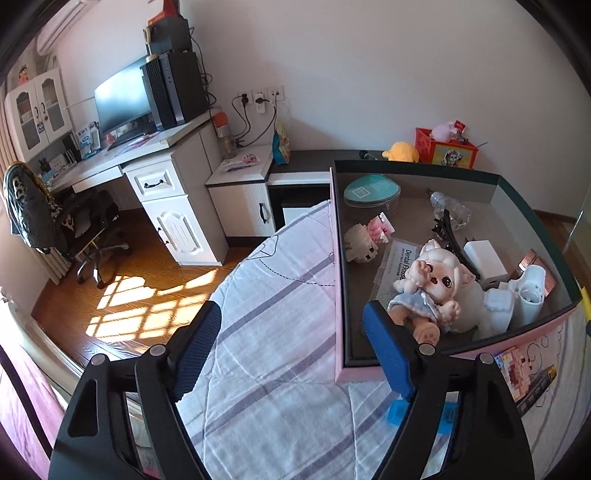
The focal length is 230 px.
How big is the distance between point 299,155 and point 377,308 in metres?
1.20

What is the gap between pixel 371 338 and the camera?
0.315 ft

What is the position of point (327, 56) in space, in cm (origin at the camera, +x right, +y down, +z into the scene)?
(18.2, -93.7, 84.4)

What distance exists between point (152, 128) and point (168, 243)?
639 millimetres

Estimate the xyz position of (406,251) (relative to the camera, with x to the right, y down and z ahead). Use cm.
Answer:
(10.1, 0.7, 18.0)

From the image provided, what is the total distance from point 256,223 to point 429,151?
38.54 inches

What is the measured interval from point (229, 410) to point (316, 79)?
1.27 m

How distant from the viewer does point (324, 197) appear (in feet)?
3.34

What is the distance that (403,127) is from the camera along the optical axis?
1053mm

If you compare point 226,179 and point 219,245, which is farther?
point 219,245

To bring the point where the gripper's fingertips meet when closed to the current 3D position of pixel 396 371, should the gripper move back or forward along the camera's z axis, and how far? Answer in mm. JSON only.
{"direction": "back", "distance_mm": 64}

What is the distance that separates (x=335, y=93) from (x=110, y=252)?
6.327 feet

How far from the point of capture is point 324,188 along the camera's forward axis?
1010mm

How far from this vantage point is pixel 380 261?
0.665 feet

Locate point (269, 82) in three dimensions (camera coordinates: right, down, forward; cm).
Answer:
(-11.5, -84.4, 97.1)

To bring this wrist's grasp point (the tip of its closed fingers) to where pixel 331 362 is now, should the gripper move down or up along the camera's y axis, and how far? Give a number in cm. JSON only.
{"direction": "down", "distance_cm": 5.6}

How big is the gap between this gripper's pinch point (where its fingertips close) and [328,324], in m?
0.07

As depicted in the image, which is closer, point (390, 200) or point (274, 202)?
point (390, 200)

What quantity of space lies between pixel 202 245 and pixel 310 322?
1031 millimetres

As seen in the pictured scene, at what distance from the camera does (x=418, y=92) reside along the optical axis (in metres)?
0.89

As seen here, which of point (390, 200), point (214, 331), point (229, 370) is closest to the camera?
point (214, 331)

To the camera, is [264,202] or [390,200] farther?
[264,202]

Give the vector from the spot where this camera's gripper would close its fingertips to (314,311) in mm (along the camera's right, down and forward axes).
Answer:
(21, 24, 58)

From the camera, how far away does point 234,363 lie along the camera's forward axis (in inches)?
6.25

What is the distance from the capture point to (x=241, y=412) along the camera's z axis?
0.13 metres

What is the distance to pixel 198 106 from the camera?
92.8 centimetres

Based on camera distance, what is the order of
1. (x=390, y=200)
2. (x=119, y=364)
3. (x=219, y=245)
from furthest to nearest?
(x=219, y=245) → (x=390, y=200) → (x=119, y=364)
